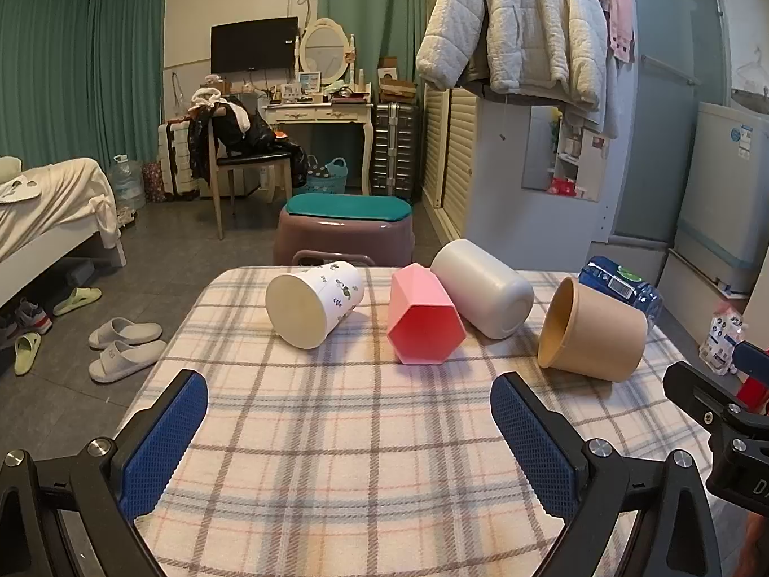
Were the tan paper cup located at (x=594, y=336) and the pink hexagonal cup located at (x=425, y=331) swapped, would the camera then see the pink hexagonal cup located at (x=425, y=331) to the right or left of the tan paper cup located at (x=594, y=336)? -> right
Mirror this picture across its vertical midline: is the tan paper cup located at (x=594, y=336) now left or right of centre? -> left
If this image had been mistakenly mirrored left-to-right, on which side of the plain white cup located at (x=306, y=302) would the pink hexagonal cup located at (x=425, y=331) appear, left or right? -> left
